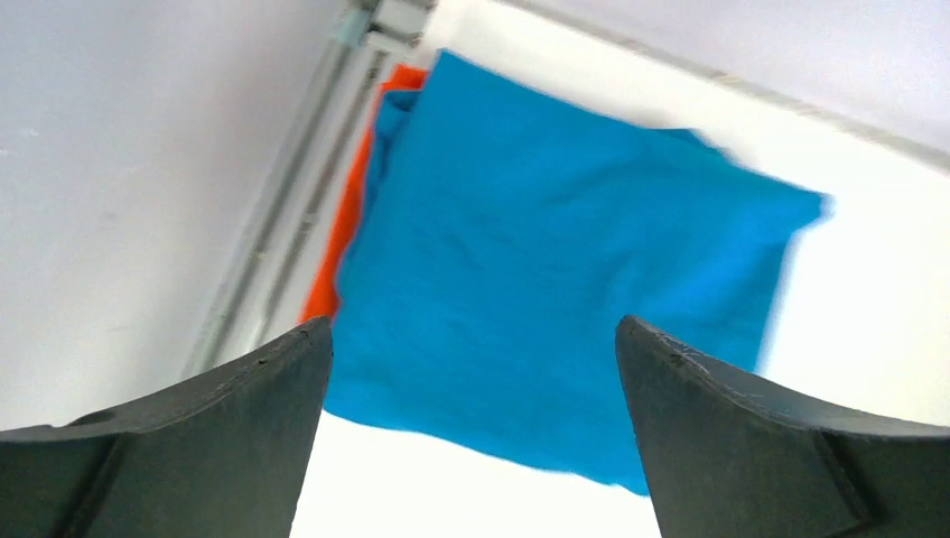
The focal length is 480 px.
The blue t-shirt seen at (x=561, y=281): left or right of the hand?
right
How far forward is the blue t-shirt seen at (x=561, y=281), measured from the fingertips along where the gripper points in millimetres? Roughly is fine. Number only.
97
